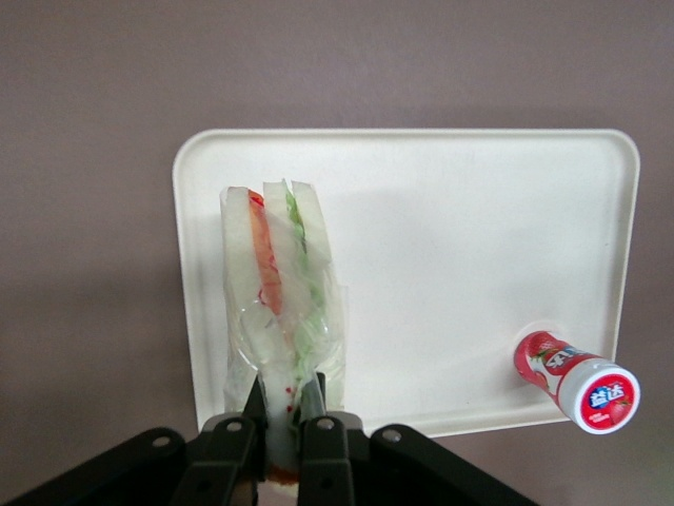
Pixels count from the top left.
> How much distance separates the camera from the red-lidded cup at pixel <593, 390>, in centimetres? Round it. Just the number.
30
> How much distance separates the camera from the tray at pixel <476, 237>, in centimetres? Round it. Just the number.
35
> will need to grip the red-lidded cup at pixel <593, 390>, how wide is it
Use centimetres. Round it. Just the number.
5
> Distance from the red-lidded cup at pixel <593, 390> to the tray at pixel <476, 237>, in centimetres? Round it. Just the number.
14
